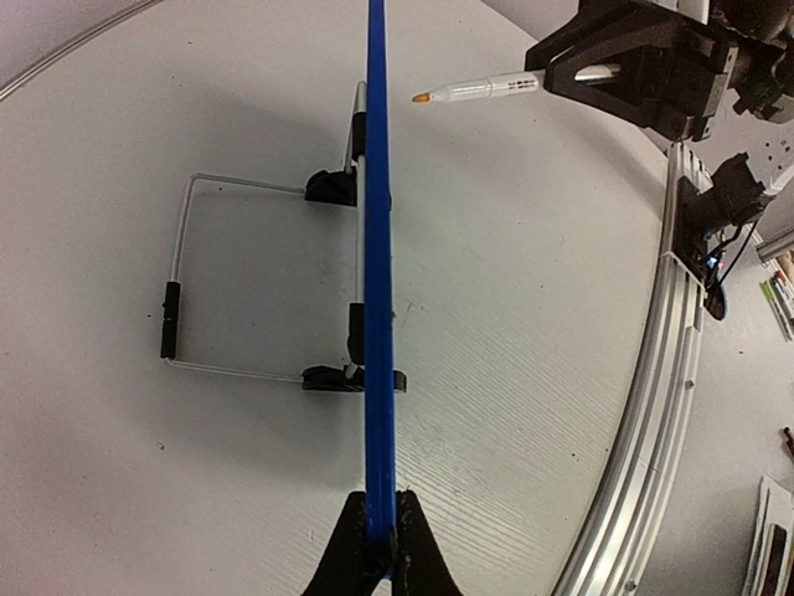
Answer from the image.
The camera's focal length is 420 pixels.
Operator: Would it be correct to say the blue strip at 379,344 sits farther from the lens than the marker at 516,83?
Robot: no
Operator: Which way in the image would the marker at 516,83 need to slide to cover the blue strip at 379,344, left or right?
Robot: left
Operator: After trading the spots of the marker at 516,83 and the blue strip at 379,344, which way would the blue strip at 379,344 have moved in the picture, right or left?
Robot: right
